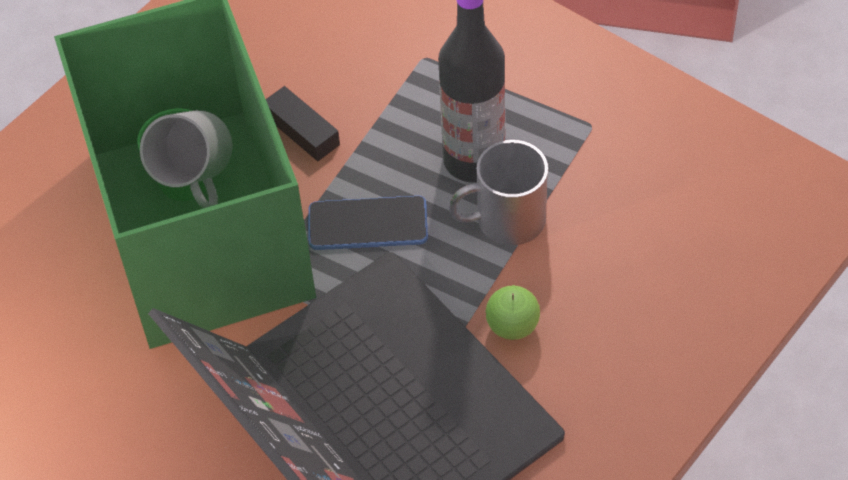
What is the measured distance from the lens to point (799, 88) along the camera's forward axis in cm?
325.9

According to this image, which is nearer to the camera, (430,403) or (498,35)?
(430,403)

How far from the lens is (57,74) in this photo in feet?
10.980

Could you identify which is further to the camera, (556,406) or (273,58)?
(273,58)

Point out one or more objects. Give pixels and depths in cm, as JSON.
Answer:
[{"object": "laptop", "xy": [373, 387], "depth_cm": 197.9}, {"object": "mug", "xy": [508, 177], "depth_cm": 211.8}]

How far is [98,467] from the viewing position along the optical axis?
1.951m

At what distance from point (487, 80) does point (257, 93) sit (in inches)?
10.17

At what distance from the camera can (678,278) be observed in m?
2.064

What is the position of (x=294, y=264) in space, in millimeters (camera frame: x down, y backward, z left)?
(27, -1998, 145)

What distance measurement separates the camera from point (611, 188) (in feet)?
7.025

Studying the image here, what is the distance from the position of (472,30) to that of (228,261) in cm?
36.9

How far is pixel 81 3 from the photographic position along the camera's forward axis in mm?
3448

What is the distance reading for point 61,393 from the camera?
6.584 feet

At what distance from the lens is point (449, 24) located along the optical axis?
2.301 metres

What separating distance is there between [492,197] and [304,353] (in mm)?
278

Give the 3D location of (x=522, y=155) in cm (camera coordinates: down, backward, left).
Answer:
(-9.9, -207.9, -11.5)

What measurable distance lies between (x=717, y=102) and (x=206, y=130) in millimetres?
651
